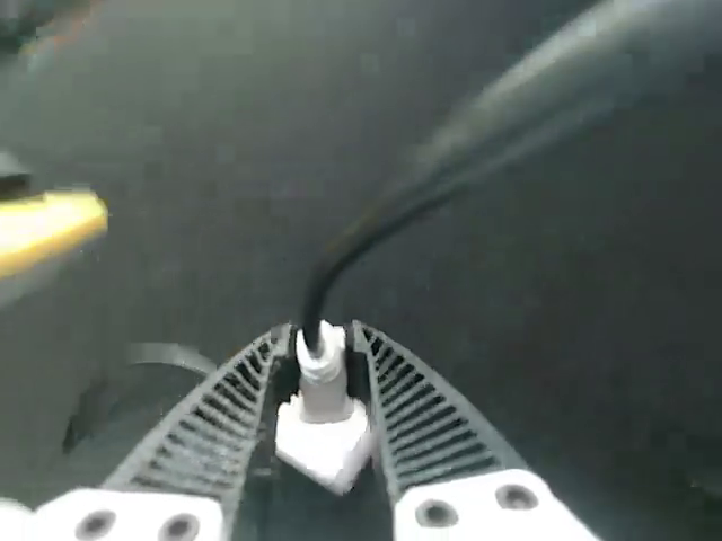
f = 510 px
Question: Please tell me whether the spot at [232, 516] or the spot at [616, 304] is farther from the camera.
Answer: spot at [616, 304]

Question: Which is nearer in depth, the spot at [415, 372] or the spot at [123, 427]?
Answer: spot at [415, 372]

Question: Length of the straight line joining the spot at [123, 427] and the spot at [520, 393] in m?
Answer: 0.181

